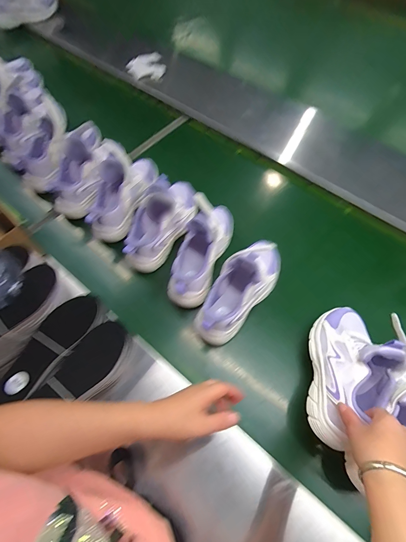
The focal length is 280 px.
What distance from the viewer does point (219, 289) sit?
0.562 metres

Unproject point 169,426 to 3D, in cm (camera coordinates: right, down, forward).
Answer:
(-4.0, 18.3, 33.5)

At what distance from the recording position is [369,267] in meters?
0.623

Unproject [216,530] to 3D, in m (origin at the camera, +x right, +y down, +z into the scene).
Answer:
(0.026, 0.488, 0.534)

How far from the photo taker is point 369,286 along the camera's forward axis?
613 millimetres

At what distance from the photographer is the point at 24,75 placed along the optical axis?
0.864 metres

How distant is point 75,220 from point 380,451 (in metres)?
0.674

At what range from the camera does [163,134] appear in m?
0.826

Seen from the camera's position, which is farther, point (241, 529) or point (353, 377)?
point (241, 529)

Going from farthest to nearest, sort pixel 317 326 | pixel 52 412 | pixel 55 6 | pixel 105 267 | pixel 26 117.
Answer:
pixel 55 6, pixel 26 117, pixel 105 267, pixel 317 326, pixel 52 412

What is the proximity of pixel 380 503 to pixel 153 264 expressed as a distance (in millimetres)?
493

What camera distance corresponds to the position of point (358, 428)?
1.121 feet

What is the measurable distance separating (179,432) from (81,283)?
393 mm

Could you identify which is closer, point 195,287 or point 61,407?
point 61,407

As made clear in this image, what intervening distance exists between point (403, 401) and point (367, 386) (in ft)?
0.203

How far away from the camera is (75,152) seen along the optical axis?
0.665 metres

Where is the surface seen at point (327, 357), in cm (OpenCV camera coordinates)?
(20.3, 14.0, 46.2)

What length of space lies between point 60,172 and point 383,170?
807 millimetres

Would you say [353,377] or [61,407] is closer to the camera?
[61,407]

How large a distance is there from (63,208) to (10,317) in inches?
11.80

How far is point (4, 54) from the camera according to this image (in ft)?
2.648

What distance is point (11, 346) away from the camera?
1.579 feet

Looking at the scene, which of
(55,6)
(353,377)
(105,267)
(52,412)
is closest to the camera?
(52,412)
